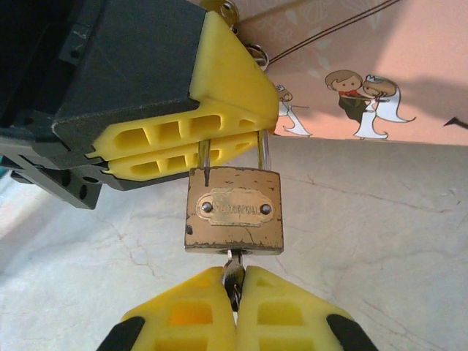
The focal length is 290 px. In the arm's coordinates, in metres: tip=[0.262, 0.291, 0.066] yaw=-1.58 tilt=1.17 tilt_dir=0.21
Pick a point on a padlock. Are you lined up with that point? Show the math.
Padlock: pixel (234, 210)
Spot straight below the gripper: (235, 284)
Gap right in the image: about 0.010 m
Gap up in the image: about 0.015 m
Image right, in the arm's axes = (cos(yaw), sin(yaw)) = (cos(-1.58), sin(-1.58)) = (-0.009, -1.000)
Image up, in the arm's axes = (-sin(yaw), cos(yaw)) = (1.000, -0.009)
Move = gap right * image right + gap up * image up = 0.010 * (-0.009, -1.000) + 0.015 * (1.000, -0.009) = (0.015, -0.010) m
Target = tip + move = (0.262, 0.291) + (0.015, -0.010) = (0.277, 0.281) m
Length of the move = sqrt(0.015^2 + (-0.010)^2) = 0.018 m
Lined up (within 0.02 m)? 0.018 < 0.02, so yes
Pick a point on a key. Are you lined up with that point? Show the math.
Key: pixel (234, 272)
Spot straight below the gripper: (235, 284)
Gap right in the image: about 0.005 m
Gap up in the image: about 0.000 m
Image right, in the arm's axes = (cos(yaw), sin(yaw)) = (cos(-1.58), sin(-1.58)) = (-0.009, -1.000)
Image up, in the arm's axes = (-sin(yaw), cos(yaw)) = (1.000, -0.009)
Move = gap right * image right + gap up * image up = 0.005 * (-0.009, -1.000) + 0.000 * (1.000, -0.009) = (0.000, -0.005) m
Target = tip + move = (0.262, 0.291) + (0.000, -0.005) = (0.262, 0.286) m
Length of the move = sqrt(0.000^2 + (-0.005)^2) = 0.005 m
Lined up (within 0.02 m)? 0.005 < 0.02, so yes
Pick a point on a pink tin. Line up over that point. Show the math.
Pink tin: pixel (380, 66)
Spot straight below the gripper: (235, 284)
Gap right in the image: about 0.063 m
Gap up in the image: about 0.060 m
Image right, in the arm's axes = (cos(yaw), sin(yaw)) = (cos(-1.58), sin(-1.58)) = (-0.009, -1.000)
Image up, in the arm's axes = (-sin(yaw), cos(yaw)) = (1.000, -0.009)
Move = gap right * image right + gap up * image up = 0.063 * (-0.009, -1.000) + 0.060 * (1.000, -0.009) = (0.059, -0.064) m
Target = tip + move = (0.262, 0.291) + (0.059, -0.064) = (0.321, 0.227) m
Length of the move = sqrt(0.059^2 + (-0.064)^2) = 0.087 m
Lined up before moving (within 0.02 m)? 0.087 >= 0.02, so no
